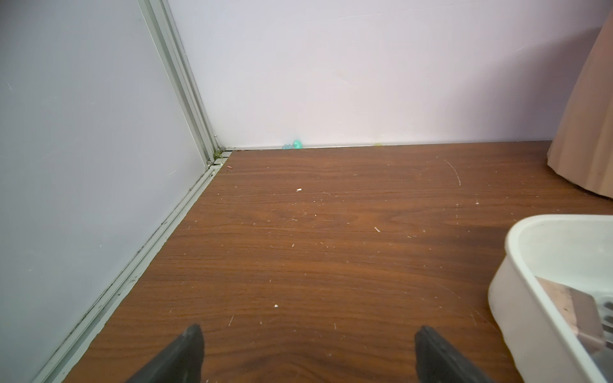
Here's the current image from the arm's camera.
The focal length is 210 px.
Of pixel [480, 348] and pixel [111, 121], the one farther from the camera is pixel [111, 121].
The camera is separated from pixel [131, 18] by 32.1 centimeters.
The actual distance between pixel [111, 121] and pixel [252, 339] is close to 32.3 centimeters.
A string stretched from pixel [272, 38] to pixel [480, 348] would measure 46.4 centimeters.
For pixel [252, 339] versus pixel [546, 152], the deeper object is pixel [546, 152].
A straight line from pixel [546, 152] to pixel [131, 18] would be 71.2 centimeters long.
